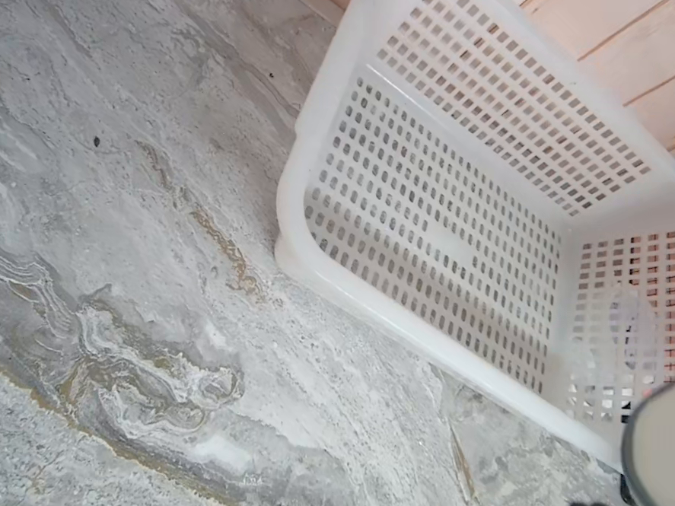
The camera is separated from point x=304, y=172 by 24.9 cm.
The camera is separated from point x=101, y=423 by 27.1 cm.
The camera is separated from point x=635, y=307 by 42.0 cm.
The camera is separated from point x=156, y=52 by 33.9 cm.
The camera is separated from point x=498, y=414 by 41.3 cm.
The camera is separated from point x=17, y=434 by 25.1 cm.
